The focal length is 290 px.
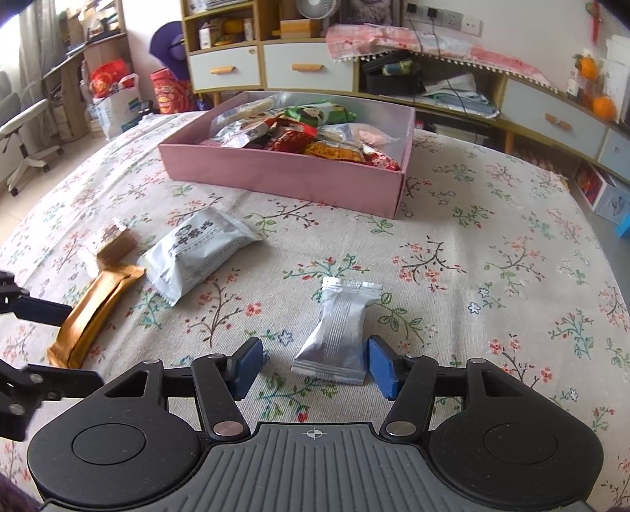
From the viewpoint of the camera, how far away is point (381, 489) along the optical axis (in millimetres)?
39

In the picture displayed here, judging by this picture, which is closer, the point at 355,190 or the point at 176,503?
the point at 176,503

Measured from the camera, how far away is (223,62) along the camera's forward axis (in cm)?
96.2

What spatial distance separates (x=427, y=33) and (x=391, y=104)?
2.615 feet

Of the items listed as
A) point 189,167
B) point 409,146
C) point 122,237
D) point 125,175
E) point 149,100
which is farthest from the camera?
point 149,100

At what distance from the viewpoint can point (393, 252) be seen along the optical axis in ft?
0.698

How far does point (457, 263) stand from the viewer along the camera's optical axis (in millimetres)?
204

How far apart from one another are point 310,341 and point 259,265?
78mm

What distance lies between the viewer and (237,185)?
0.875 feet

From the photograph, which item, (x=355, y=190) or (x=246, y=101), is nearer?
(x=355, y=190)

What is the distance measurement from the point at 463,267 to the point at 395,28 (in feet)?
3.438

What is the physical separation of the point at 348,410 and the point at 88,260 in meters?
0.246

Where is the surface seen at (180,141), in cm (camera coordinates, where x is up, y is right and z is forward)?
(14.8, -15.3, 28.5)

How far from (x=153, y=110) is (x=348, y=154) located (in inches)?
67.07

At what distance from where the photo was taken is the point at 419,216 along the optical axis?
242 millimetres

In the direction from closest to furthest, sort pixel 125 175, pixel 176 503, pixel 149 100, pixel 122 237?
1. pixel 176 503
2. pixel 122 237
3. pixel 125 175
4. pixel 149 100

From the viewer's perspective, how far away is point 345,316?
0.512 feet

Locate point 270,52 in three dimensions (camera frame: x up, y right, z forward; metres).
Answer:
(0.842, -0.173, 0.890)

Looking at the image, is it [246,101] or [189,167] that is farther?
[246,101]

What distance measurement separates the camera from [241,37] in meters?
0.974

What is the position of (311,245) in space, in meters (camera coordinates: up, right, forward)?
(0.020, -0.003, 0.219)

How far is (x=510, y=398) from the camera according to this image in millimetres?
59

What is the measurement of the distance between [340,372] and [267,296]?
0.233 ft
